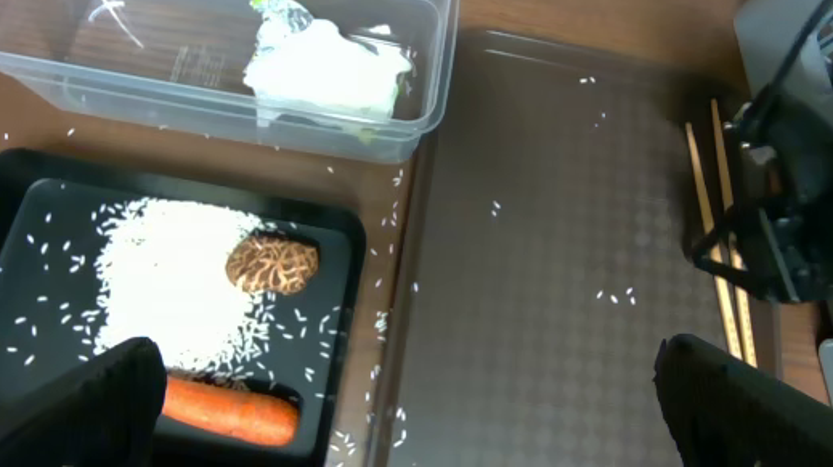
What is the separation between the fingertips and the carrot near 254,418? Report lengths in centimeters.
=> It measures 28.3 cm.
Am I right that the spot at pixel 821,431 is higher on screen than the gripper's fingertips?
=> No.
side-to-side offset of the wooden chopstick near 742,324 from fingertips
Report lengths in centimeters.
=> It's 25.9 cm to the right.
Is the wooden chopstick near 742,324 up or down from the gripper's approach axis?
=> You'd move down.
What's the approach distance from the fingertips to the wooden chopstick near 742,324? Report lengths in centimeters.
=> That'd be 24.5 cm.
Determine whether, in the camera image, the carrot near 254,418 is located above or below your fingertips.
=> The carrot near 254,418 appears below the fingertips in the camera image.
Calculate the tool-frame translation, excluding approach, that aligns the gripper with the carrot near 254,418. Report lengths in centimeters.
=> You'd move 10.1 cm to the left and 21.1 cm down.
